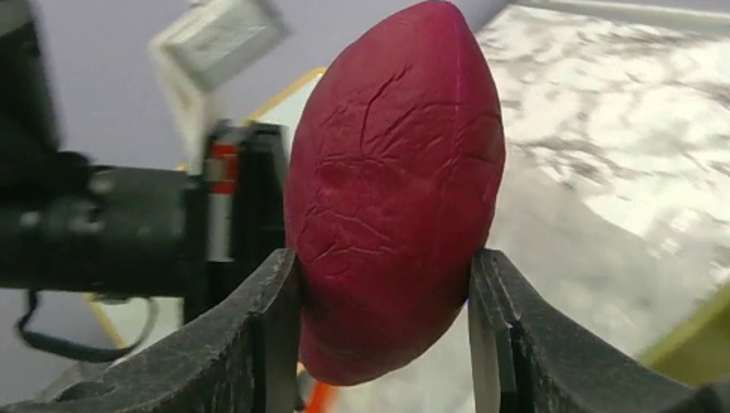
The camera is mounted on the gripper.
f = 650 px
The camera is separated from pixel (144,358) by 8.9 centimetres.
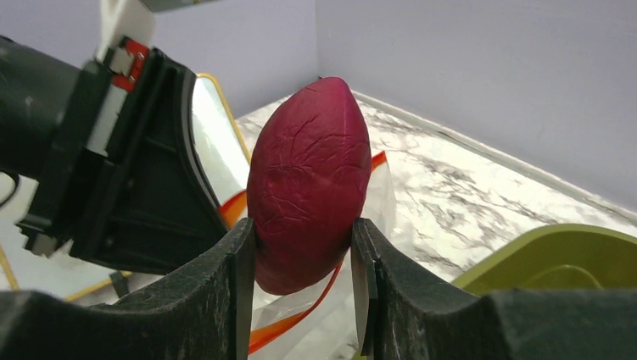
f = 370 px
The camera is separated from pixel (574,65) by 49.8 centimetres.
